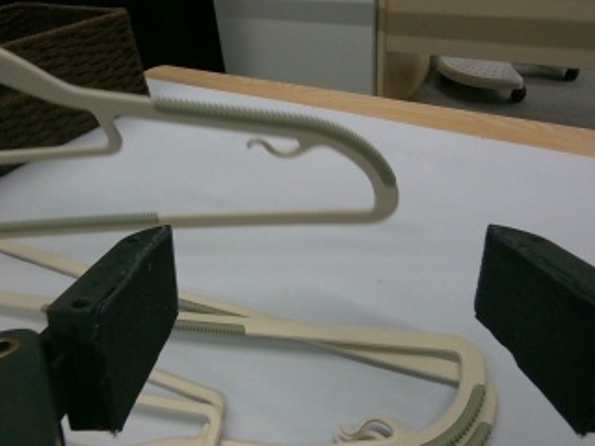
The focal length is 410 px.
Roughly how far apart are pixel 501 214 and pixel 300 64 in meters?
1.467

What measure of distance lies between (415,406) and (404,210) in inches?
6.34

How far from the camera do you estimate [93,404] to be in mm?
66

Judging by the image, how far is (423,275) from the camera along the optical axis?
0.276 metres

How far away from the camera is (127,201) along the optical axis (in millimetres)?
380

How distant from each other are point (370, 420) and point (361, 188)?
0.203 m

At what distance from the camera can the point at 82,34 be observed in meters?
0.459

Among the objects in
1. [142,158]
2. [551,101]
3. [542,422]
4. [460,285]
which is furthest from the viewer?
[551,101]

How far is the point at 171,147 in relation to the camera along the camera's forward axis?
17.88 inches

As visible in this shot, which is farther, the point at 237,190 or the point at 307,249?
the point at 237,190

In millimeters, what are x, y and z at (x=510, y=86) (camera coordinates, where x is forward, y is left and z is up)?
(1661, -872, 561)

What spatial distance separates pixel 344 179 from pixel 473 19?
1.198 m

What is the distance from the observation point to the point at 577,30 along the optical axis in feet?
3.752

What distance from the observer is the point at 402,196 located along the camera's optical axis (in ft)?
1.127

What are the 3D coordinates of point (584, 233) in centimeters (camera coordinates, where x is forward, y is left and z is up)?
(29.0, -20.5, -0.7)

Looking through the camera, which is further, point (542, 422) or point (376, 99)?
point (376, 99)

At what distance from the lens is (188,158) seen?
431mm
